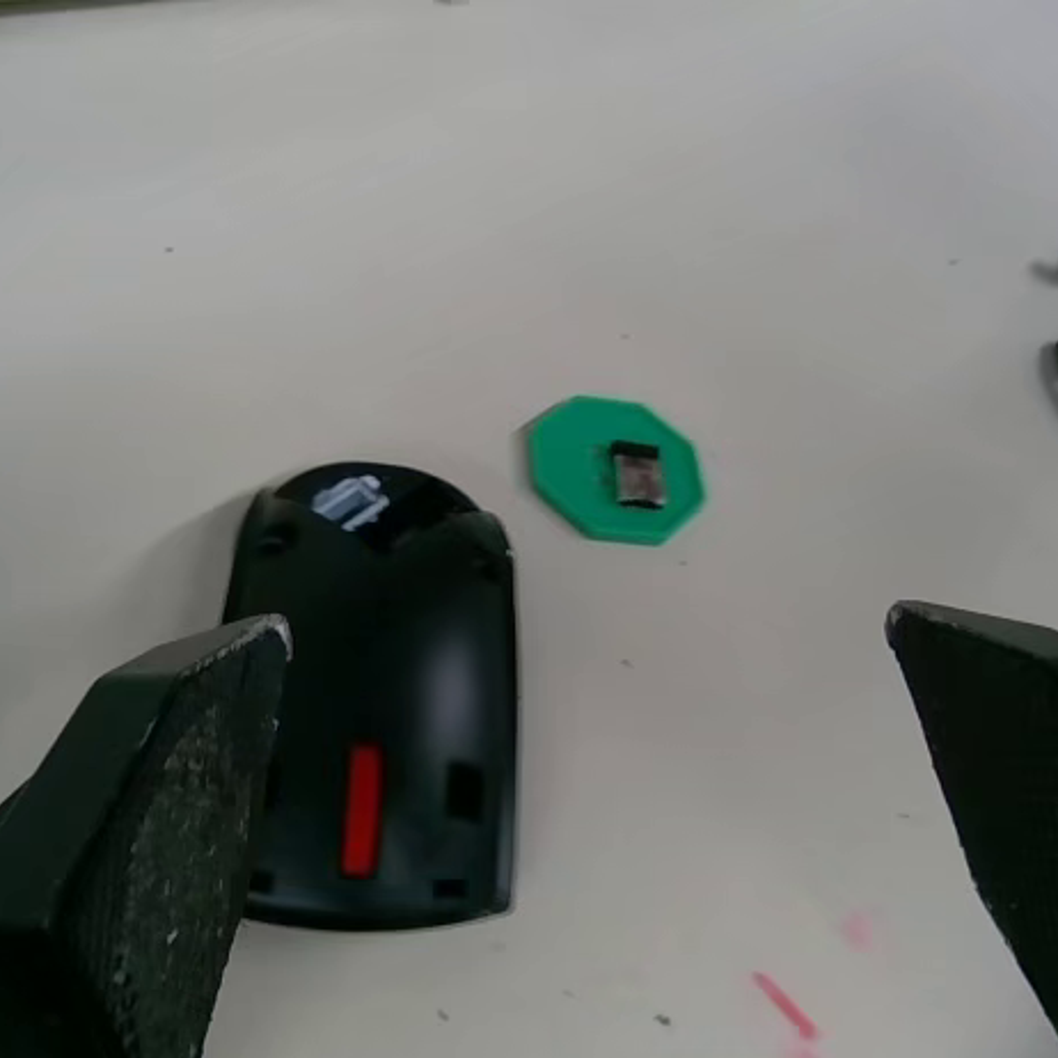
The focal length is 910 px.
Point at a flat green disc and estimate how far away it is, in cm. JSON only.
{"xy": [573, 461], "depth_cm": 23.4}
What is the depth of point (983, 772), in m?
0.085
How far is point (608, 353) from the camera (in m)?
0.266
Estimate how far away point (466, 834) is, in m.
0.158
